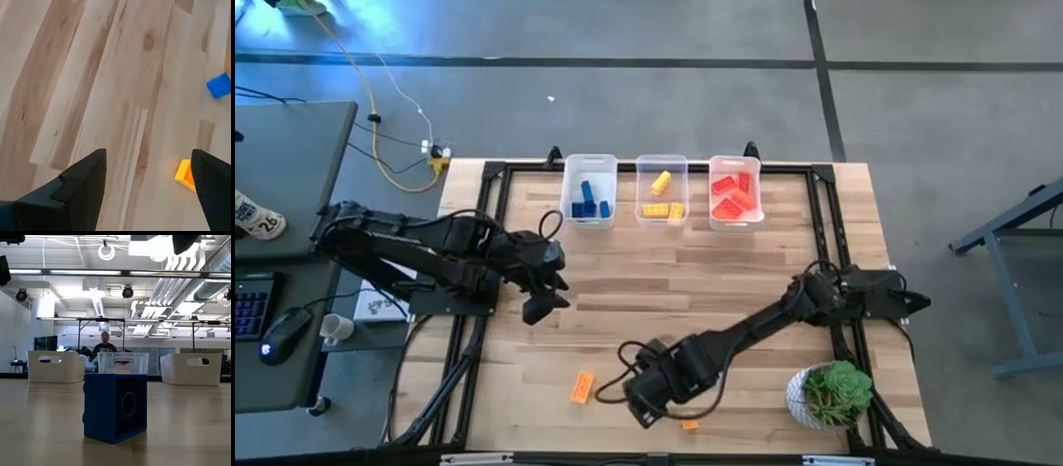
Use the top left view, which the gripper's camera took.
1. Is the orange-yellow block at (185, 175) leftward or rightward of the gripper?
Right.
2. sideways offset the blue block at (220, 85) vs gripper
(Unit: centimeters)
Right by 13.2 centimeters.
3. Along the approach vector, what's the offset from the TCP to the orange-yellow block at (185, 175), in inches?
6.3 inches.
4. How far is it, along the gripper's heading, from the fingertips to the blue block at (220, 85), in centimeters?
25.5 centimeters.
